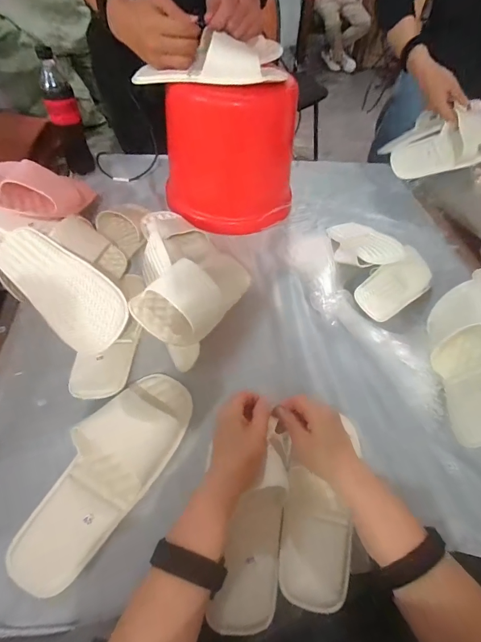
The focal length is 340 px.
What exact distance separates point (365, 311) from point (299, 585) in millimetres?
409

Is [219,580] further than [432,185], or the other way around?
[432,185]

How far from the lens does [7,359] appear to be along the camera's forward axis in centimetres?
53.3

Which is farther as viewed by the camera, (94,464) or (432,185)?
(432,185)

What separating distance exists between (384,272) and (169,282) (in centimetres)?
39.0

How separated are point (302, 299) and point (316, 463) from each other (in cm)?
33.0

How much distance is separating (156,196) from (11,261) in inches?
16.02

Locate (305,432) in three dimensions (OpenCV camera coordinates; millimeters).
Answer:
(76, 129, 387)

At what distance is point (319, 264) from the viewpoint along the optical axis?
69.2cm

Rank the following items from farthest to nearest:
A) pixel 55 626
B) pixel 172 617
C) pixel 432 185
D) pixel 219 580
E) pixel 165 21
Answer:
pixel 432 185 > pixel 165 21 > pixel 55 626 > pixel 219 580 > pixel 172 617

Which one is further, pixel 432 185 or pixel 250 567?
pixel 432 185

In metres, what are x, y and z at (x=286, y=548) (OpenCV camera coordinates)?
(0.052, 0.257, 0.374)

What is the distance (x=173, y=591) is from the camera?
0.963ft

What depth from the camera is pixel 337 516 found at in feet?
1.303

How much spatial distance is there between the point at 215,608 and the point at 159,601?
94 mm

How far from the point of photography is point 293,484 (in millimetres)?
410

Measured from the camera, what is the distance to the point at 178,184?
765 millimetres

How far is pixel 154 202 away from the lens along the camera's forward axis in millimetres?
835

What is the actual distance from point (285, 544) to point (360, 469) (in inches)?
4.92

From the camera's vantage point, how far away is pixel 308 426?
39.0 centimetres

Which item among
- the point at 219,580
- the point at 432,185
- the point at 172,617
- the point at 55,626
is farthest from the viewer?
the point at 432,185

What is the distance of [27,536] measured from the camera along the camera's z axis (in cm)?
37.7

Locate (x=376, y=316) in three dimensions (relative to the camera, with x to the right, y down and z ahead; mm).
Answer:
(234, -7, 580)
